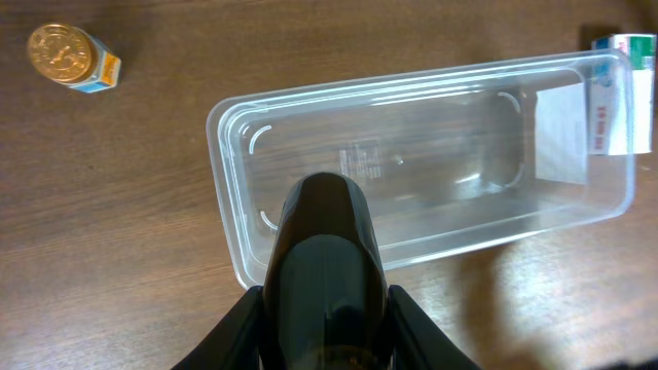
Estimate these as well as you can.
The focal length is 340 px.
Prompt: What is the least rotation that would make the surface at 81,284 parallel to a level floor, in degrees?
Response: 0 degrees

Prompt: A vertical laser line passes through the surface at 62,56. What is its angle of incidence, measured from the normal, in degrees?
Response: 4 degrees

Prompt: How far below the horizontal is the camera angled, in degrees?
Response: 78 degrees

